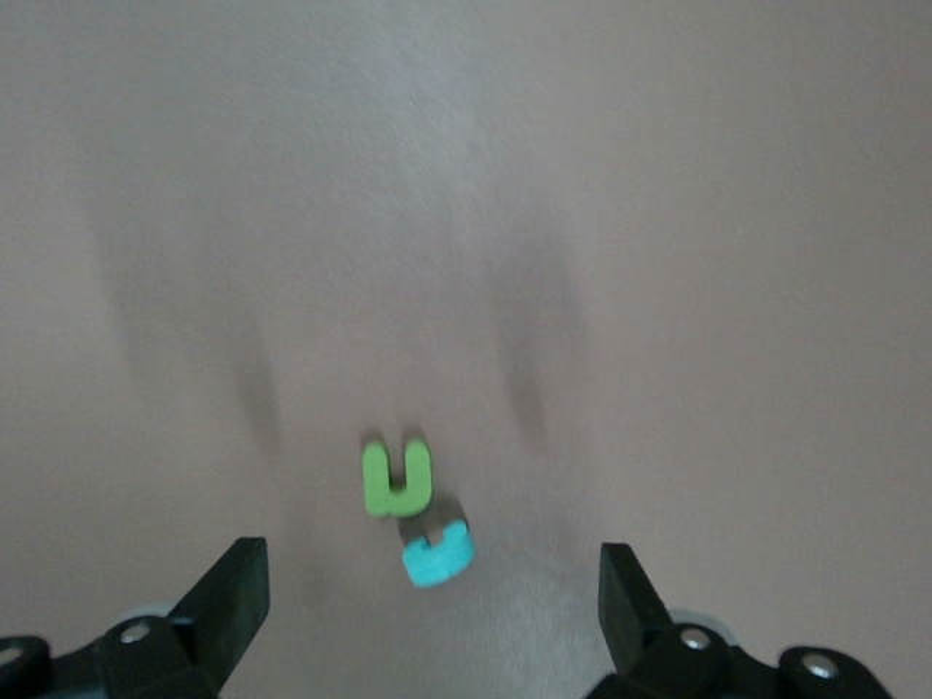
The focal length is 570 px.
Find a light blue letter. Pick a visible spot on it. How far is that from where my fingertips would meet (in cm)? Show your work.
Where the fingertips would meet: at (435, 569), depth ≈ 16.4 cm
Light blue letter: at (439, 555), depth ≈ 18.3 cm
Ahead = object depth - fingertip depth = 18.3 - 16.4 = 1.9 cm
Right of the fingertips ≈ 0.0 cm
Down from the fingertips ≈ 0.3 cm
Total distance = √(ahead² + right² + down²) = √(1.9² + 0.0² + 0.3²) = 1.9 cm
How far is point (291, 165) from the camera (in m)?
0.19
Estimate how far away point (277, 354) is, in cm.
19.5
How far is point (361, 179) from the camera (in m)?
0.19
